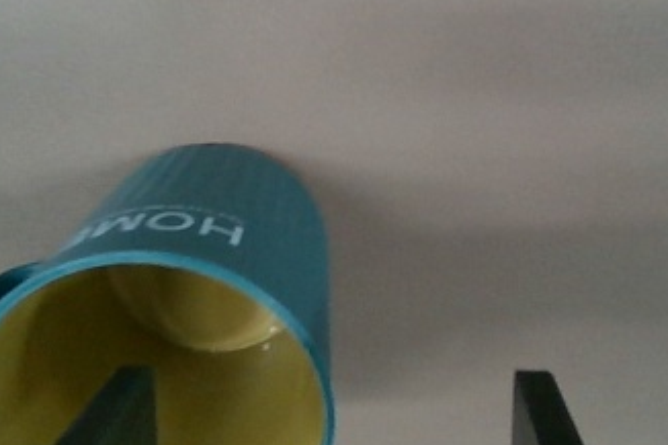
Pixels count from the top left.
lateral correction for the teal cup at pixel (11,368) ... left
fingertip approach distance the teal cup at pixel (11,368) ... 0.03 meters
